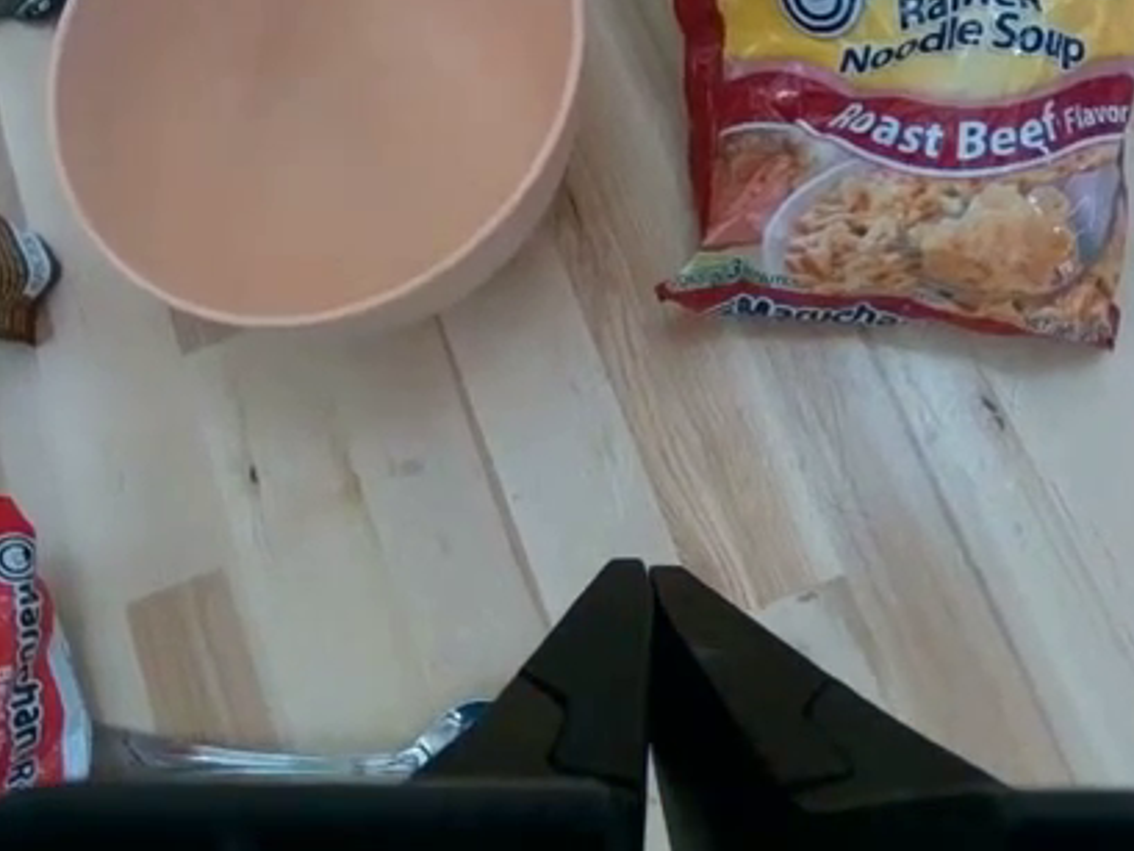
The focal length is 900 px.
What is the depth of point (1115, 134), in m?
0.233
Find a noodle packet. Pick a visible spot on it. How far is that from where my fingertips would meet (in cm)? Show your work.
Where the fingertips would meet: pixel (652, 601), depth ~ 10.9 cm
Noodle packet: pixel (913, 73), depth ~ 22.5 cm
Ahead = object depth - fingertip depth = 22.5 - 10.9 = 11.6 cm
Right of the fingertips ~ 7.7 cm
Down from the fingertips ~ -11.3 cm
Straight-line distance = sqrt(ahead**2 + right**2 + down**2) = sqrt(11.6**2 + 7.7**2 + (-11.3)**2) = 17.9 cm
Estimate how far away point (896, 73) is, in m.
0.228
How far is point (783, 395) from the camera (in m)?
0.275
